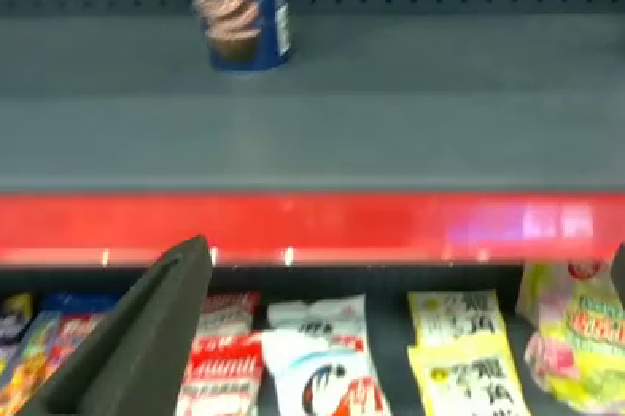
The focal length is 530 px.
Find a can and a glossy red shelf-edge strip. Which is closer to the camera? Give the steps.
Can: pixel (240, 10), depth: about 32.2 cm
Glossy red shelf-edge strip: pixel (269, 226), depth: about 25.8 cm
Depths: 25.8 < 32.2
Closer to the camera: glossy red shelf-edge strip
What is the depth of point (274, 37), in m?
0.34
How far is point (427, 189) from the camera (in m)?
0.26
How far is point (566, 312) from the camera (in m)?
0.51
